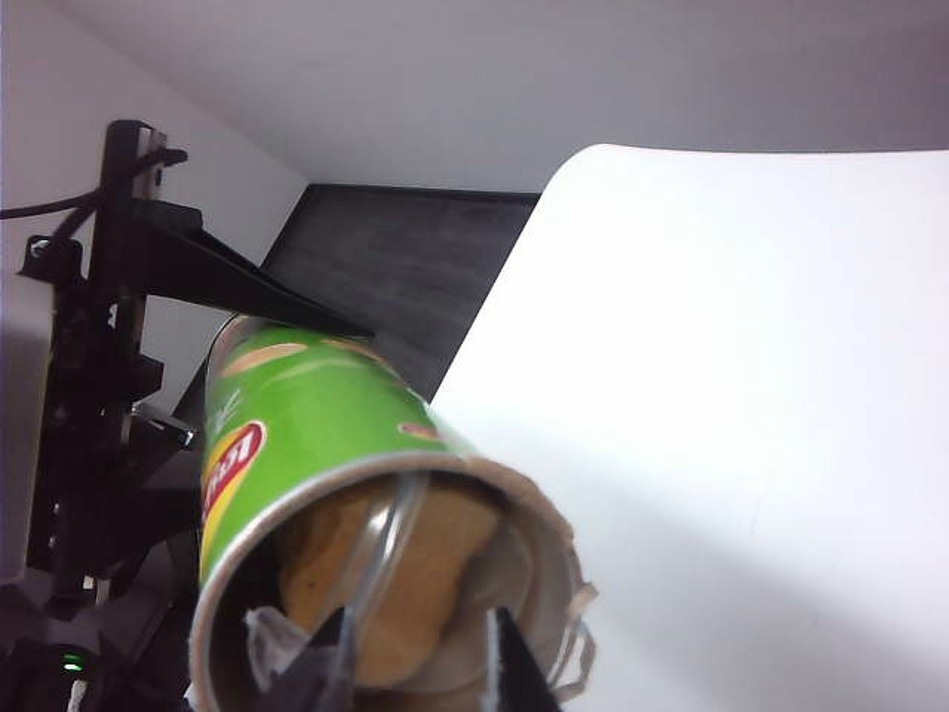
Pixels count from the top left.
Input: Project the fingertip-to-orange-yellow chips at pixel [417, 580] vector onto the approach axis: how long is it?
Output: roughly 2.4 cm
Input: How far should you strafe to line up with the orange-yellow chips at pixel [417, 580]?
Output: left by 0.4 cm
